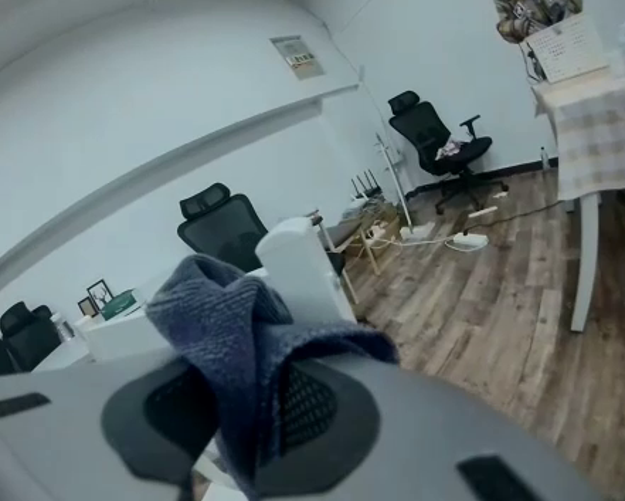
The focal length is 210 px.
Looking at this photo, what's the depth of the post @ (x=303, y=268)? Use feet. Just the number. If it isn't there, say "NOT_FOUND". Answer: 0.3
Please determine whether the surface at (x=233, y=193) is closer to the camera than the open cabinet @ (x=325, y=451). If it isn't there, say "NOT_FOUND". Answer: NOT_FOUND
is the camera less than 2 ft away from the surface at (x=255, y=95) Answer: No.
